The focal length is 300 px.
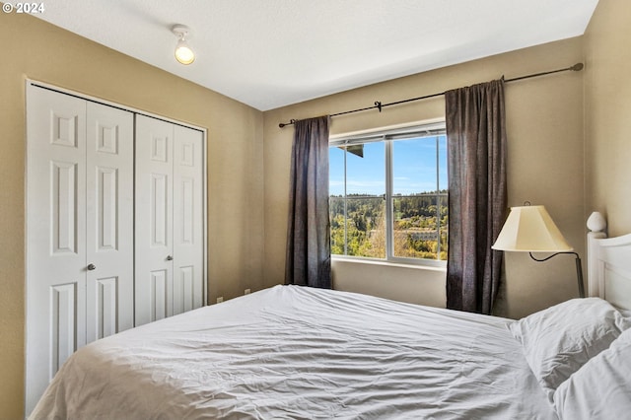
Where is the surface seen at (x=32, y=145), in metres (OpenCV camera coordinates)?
(-1.78, -0.41, 1.89)

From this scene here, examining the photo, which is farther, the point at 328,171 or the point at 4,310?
the point at 328,171

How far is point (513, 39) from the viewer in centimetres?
217

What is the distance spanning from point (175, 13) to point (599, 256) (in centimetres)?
284

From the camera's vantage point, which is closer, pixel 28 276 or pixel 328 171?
pixel 28 276

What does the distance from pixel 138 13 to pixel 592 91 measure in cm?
292

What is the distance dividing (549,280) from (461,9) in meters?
1.95

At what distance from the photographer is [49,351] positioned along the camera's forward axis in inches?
76.9

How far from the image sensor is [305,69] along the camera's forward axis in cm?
264

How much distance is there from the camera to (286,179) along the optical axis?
3486 millimetres

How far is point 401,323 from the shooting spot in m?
1.70

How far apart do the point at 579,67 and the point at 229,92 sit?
2.92 meters

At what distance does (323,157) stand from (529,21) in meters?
1.90

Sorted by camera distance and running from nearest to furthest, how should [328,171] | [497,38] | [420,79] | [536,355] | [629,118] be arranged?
[536,355], [629,118], [497,38], [420,79], [328,171]

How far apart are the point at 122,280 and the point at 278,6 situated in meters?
2.24

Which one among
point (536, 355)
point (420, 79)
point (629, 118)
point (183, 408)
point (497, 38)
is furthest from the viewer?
point (420, 79)

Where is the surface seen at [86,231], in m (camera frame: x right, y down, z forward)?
(-1.62, 0.15, 2.13)

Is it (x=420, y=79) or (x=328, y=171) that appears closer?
(x=420, y=79)

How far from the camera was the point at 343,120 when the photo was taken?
123 inches

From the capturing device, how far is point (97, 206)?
220 centimetres

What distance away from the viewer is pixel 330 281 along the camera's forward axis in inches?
122

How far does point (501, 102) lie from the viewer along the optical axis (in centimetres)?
228

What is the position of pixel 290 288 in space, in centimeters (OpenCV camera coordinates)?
(-21, 65, 247)
